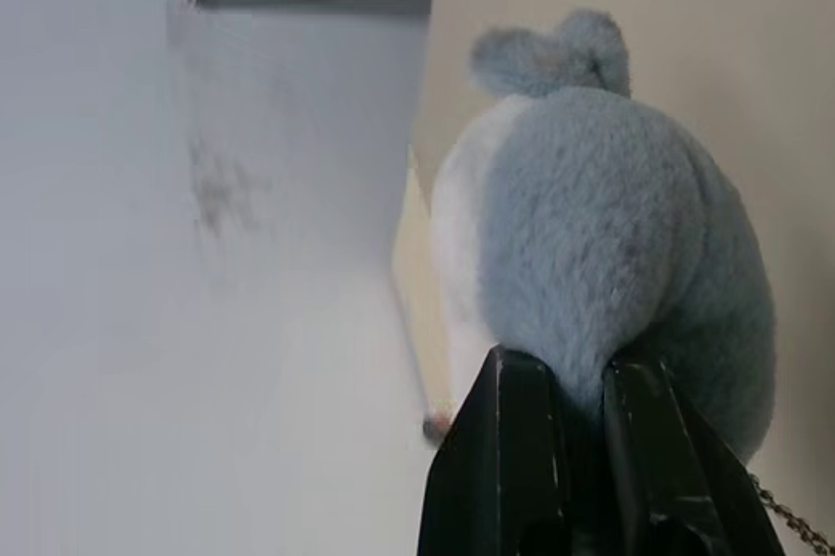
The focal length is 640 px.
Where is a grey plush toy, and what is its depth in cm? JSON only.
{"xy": [595, 233], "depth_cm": 8.1}
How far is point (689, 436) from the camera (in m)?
0.071
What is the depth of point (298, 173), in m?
0.820
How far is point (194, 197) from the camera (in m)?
0.774
